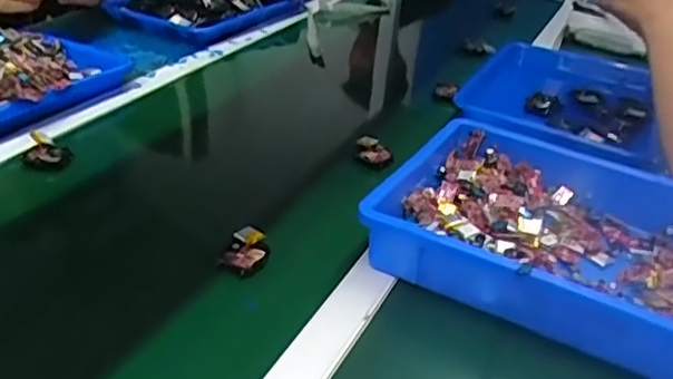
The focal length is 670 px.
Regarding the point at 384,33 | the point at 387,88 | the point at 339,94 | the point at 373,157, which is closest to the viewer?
the point at 373,157

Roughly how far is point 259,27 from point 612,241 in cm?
72.0

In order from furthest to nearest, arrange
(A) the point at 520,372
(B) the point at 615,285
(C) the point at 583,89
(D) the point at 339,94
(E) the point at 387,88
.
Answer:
1. (D) the point at 339,94
2. (E) the point at 387,88
3. (C) the point at 583,89
4. (B) the point at 615,285
5. (A) the point at 520,372

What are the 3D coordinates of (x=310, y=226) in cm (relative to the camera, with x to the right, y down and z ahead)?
(-2.9, 4.1, 73.6)

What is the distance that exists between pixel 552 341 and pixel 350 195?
291 millimetres

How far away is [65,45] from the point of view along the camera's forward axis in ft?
3.108

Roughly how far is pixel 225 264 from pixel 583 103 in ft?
1.869

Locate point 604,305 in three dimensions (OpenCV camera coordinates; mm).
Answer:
(194, 84, 488)

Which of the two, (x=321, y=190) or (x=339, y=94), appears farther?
(x=339, y=94)

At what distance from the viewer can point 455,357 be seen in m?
0.546

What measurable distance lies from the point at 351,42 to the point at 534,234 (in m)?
1.246

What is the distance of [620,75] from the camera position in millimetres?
1037

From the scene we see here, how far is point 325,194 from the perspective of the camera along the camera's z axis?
2.446 ft

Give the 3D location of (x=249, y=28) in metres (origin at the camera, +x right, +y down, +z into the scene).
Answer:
(-0.143, -0.264, 1.104)

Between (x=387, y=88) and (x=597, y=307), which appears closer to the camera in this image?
(x=597, y=307)

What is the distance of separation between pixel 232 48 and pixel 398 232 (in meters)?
0.600

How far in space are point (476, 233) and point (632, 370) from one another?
175 mm

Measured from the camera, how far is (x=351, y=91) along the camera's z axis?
2.058m

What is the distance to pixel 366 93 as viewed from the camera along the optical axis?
6.569 feet

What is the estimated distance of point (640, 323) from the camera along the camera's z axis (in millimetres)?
476

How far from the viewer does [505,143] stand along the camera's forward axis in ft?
2.364

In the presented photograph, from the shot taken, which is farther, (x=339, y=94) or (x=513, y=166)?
(x=339, y=94)

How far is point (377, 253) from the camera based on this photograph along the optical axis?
0.586 meters
